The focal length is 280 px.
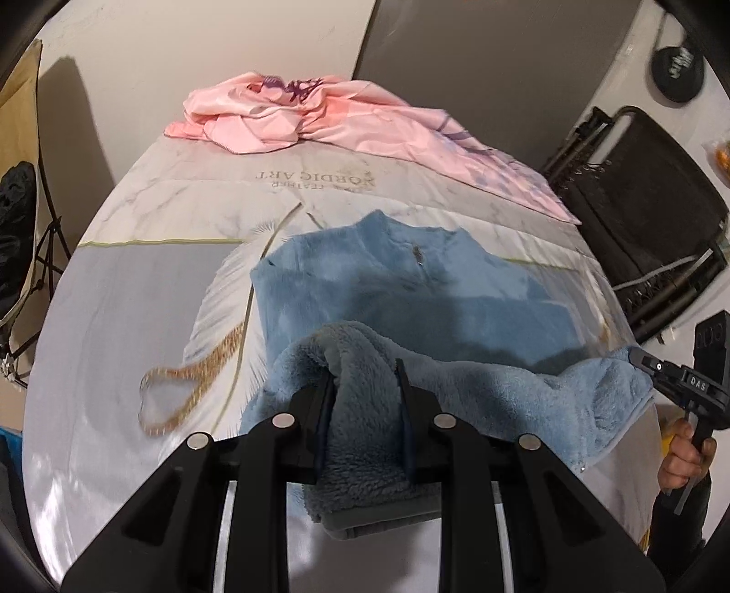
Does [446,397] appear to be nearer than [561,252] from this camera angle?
Yes

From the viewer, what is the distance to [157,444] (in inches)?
6.10

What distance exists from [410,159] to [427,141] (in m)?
0.053

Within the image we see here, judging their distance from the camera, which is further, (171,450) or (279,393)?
(171,450)

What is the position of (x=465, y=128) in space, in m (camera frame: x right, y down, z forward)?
(0.316, -0.523, 0.701)

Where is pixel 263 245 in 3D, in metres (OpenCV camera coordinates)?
(-0.109, -0.060, 0.294)

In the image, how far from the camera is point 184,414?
0.584 feet

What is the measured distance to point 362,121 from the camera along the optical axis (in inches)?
17.64

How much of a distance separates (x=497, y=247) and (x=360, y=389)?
0.393 meters

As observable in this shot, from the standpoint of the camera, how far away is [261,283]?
0.234 metres

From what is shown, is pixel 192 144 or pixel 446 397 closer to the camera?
pixel 446 397

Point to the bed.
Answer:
(114, 319)

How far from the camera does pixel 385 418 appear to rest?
0.084 m

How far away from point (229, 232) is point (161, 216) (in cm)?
11.0

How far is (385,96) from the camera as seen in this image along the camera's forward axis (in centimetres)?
45.9

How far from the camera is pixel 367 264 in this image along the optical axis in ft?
0.964

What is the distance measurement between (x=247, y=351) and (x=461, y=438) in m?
0.202

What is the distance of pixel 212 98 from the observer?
0.340 metres
